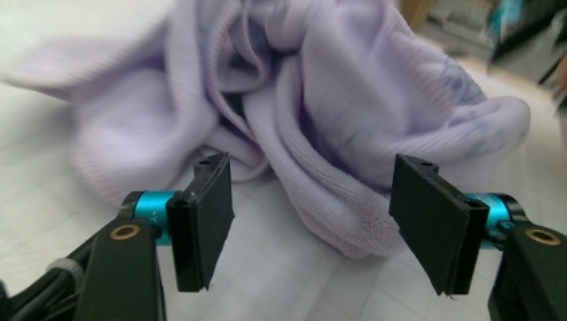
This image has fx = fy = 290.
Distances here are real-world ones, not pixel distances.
For the log: distance between the spot at pixel (x=54, y=189) and the spot at pixel (x=268, y=236)?
Answer: approx. 9.8 cm
Can you tell how far the spot at pixel (x=440, y=306) is from the camera?
Answer: approx. 12.6 cm
Based on this photo, what's the distance between the spot at pixel (x=225, y=137) and the spot at pixel (x=486, y=265)?
Answer: approx. 14.9 cm
Does the spot at pixel (x=268, y=236) or the spot at pixel (x=225, y=137) sit farther from the camera?
Answer: the spot at pixel (x=225, y=137)
which is deeper the spot at pixel (x=486, y=265) or the spot at pixel (x=74, y=270)
Answer: the spot at pixel (x=486, y=265)
